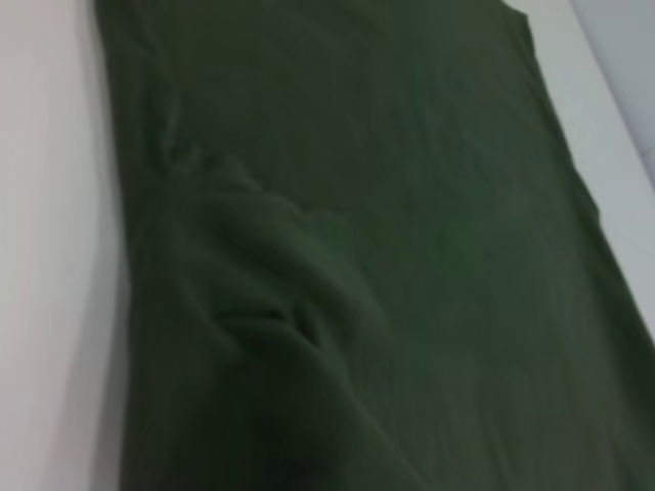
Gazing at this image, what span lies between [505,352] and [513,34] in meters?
0.43

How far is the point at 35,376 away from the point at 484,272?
278 mm

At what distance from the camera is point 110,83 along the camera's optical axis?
24.2 cm

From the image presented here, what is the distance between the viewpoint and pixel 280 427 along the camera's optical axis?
0.21m

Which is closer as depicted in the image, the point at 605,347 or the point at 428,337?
the point at 428,337

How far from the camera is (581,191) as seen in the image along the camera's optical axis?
0.58 metres

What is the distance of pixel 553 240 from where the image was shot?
1.601 ft

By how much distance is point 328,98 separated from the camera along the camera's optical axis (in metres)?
0.35

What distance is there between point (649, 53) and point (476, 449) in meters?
0.81

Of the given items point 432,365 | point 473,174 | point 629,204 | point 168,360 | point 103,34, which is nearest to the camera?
point 168,360

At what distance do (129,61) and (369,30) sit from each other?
220mm

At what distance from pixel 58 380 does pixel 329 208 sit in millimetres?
155

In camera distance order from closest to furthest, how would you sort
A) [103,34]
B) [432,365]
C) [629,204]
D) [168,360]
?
[168,360]
[103,34]
[432,365]
[629,204]

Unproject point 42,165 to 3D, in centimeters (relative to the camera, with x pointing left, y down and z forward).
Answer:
(9.1, -2.8, 20.6)

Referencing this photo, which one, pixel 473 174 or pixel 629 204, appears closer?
pixel 473 174

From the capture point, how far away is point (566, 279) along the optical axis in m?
0.47

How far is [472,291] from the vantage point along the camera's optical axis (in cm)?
36.5

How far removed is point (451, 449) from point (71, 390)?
178 millimetres

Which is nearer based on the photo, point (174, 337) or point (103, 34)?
point (174, 337)

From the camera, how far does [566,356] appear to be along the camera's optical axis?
41.3cm

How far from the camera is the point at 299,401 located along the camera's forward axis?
21.9 centimetres

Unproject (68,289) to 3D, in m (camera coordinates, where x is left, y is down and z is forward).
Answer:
(0.077, 0.012, 0.193)

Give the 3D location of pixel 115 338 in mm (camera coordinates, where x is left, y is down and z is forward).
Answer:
(64, 28, 197)
